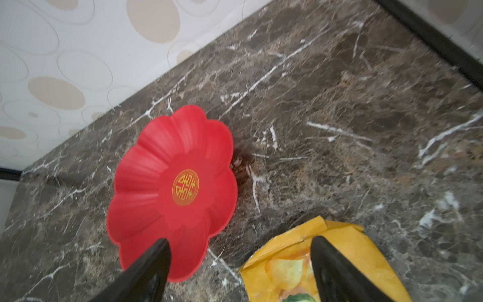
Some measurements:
Query: Distance the end effector must still advance to come level with the glossy red plastic bowl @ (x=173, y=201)?
1: 11 centimeters
2: 17 centimeters
3: 7 centimeters
4: 5 centimeters
Result: 2
Query: The gripper needs to line up with the glossy red plastic bowl; what side-to-side move does that take?
1: 12 centimeters to the right
2: 12 centimeters to the left
Result: 2
